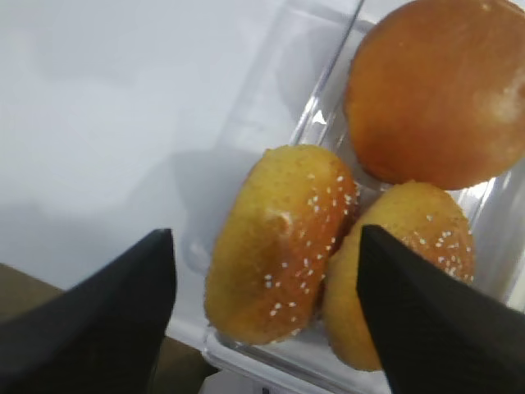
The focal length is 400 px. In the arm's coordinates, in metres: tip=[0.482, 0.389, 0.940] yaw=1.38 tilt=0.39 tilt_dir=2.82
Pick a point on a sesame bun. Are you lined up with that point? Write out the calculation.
Sesame bun: at (279, 243)
Going straight down, the gripper lands at: (261, 253)
Gap right in the picture ≈ 0.006 m
Gap up in the picture ≈ 0.003 m
Picture right, in the arm's axes = (cos(yaw), sin(yaw)) = (cos(1.38), sin(1.38)) = (0.190, 0.982)
Picture up, in the arm's axes = (-sin(yaw), cos(yaw)) = (-0.982, 0.190)
Move = gap right * picture right + gap up * picture up = 0.006 * (0.190, 0.982) + 0.003 * (-0.982, 0.190) = (-0.002, 0.006) m
Target = tip + move = (0.482, 0.389) + (-0.002, 0.006) = (0.480, 0.395) m
Length of the move = sqrt((-0.002)^2 + 0.006^2) = 0.006 m
Lined up (within 0.02 m)? 0.006 < 0.02, so yes
